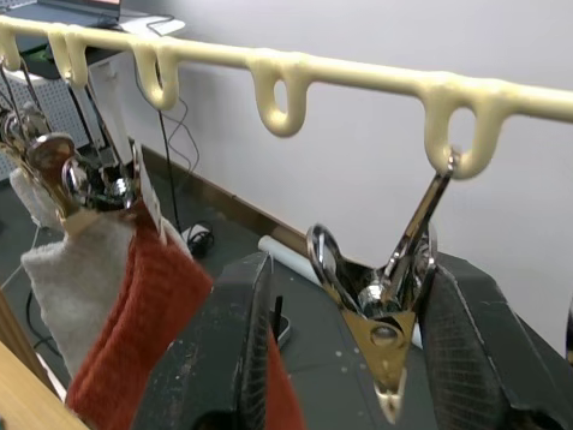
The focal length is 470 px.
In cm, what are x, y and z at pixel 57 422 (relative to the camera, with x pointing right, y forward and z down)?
(-15.1, 31.1, 13.7)

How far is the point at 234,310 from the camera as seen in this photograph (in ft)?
0.246

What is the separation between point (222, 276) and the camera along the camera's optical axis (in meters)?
0.087

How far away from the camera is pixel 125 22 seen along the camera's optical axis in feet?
3.743

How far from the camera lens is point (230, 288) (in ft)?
0.266

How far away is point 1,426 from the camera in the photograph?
307 millimetres

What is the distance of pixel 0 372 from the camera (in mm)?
340

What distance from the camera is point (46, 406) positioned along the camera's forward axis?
32.0cm

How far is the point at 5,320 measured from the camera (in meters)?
0.501

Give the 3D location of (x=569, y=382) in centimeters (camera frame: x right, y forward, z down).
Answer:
(3.8, 6.2, 2.3)

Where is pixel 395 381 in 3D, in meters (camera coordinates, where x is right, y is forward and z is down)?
(0.026, 0.112, 0.040)

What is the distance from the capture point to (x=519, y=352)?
0.065 metres

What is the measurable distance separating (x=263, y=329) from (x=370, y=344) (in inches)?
1.34
